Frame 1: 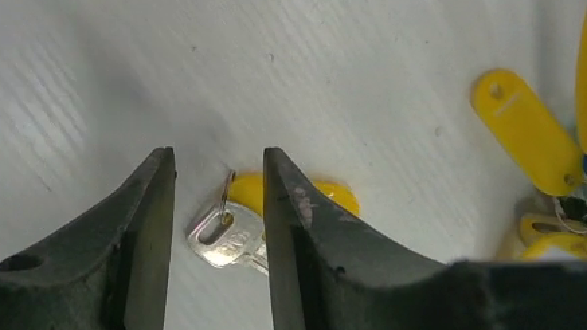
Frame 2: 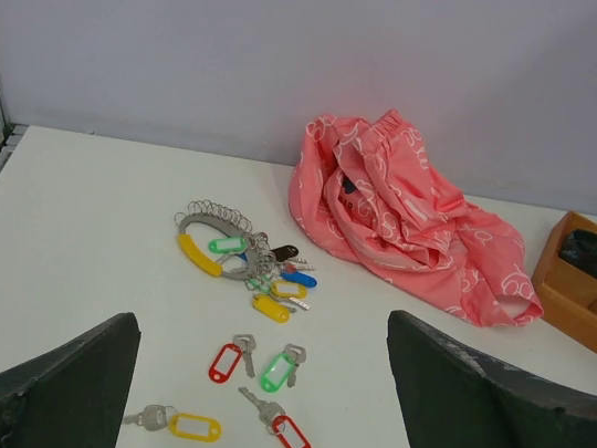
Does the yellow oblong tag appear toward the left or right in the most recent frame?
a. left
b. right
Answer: a
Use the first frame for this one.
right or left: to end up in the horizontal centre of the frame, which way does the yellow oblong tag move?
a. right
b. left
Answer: b
